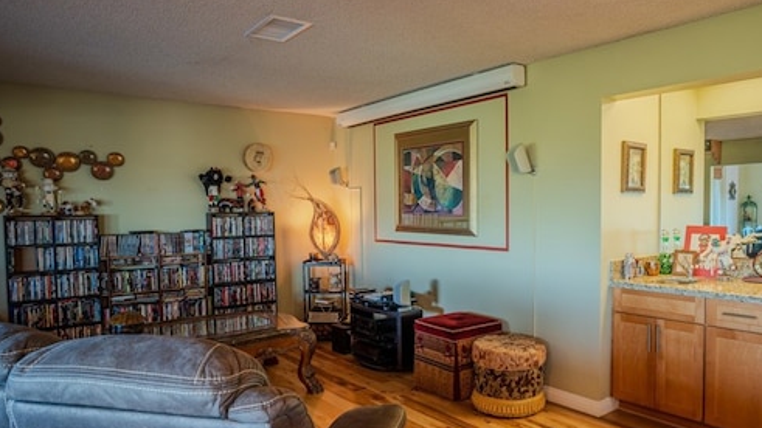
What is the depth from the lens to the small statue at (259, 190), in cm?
532.0
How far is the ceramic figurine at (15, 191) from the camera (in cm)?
416.0
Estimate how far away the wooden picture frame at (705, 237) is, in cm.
367.2
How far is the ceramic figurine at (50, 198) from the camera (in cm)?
429.7
